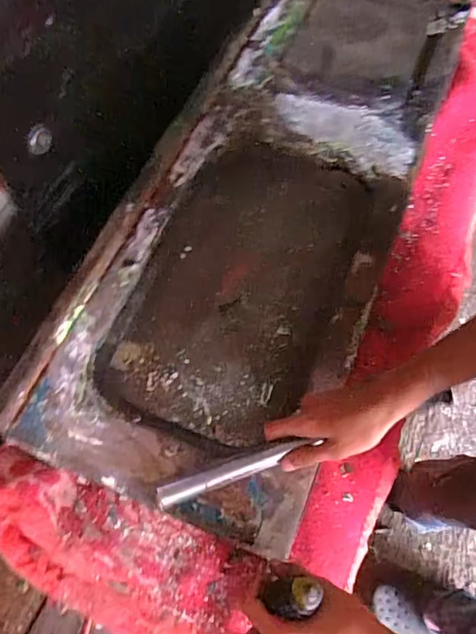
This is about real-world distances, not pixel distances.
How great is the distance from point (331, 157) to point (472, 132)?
0.292 m

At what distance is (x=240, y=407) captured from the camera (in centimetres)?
62.0

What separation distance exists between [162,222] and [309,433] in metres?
0.375

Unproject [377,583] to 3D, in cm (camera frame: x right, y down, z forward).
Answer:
(31.9, 60.8, 113.1)

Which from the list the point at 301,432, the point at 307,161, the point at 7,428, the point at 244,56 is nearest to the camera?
the point at 301,432

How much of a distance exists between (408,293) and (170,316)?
351mm

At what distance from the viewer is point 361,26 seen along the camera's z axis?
34.10 inches

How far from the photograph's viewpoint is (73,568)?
1.928 ft

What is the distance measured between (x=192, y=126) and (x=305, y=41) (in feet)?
0.924

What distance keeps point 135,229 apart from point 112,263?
0.063m

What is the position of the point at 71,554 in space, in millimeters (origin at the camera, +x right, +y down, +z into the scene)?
(-193, 275, 591)

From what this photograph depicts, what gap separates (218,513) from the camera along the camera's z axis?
553mm

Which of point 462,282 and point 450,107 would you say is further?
point 450,107

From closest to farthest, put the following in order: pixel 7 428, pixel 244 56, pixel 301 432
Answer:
pixel 301 432, pixel 7 428, pixel 244 56

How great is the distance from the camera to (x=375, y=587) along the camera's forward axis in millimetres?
1123

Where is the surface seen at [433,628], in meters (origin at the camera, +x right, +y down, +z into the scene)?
(0.419, 0.668, 1.058)

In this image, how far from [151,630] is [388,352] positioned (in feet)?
1.474

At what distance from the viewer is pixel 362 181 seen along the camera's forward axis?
731 millimetres

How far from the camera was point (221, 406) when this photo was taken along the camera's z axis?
62.4 centimetres

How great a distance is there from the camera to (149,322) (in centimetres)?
67.0

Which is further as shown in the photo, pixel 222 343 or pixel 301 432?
pixel 222 343

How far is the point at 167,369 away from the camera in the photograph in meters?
0.647
